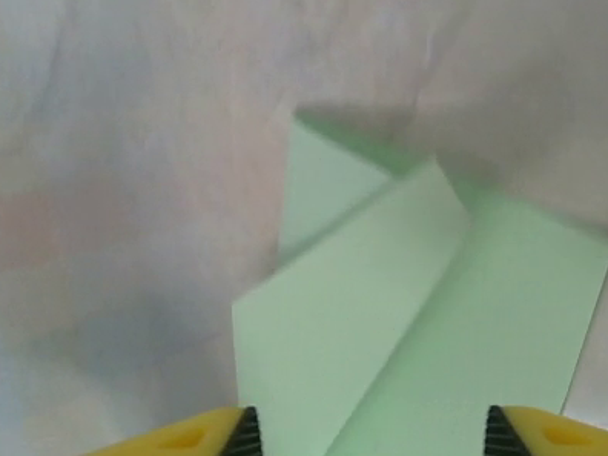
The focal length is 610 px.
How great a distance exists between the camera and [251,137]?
19.2 cm

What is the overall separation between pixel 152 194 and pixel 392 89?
0.13m

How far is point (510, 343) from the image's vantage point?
0.448ft

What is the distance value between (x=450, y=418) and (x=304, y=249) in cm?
6.4

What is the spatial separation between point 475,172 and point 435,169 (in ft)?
0.04

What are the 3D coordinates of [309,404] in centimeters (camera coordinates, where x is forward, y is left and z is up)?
(19.2, -0.2, -5.6)

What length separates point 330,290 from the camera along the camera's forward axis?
17.4cm

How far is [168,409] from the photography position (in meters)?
0.28

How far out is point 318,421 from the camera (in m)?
0.19

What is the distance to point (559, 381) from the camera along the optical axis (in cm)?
12.9

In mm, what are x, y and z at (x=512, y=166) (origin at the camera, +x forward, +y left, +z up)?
(126, -45, 13)

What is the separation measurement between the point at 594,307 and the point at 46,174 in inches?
11.26

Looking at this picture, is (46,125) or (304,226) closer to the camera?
(304,226)

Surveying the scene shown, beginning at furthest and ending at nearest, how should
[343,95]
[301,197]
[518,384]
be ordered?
[301,197], [343,95], [518,384]

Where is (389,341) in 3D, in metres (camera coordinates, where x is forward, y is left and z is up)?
(0.163, -0.023, -0.031)

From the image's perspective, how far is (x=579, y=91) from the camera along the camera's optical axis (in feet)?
0.37

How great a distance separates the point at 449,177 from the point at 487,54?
3.0 cm

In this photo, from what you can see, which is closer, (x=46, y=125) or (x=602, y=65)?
(x=602, y=65)

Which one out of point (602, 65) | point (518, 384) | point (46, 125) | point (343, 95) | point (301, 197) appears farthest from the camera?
point (46, 125)

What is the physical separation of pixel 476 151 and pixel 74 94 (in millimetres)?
209

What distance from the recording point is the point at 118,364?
0.31m

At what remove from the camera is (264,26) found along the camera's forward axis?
0.17 metres
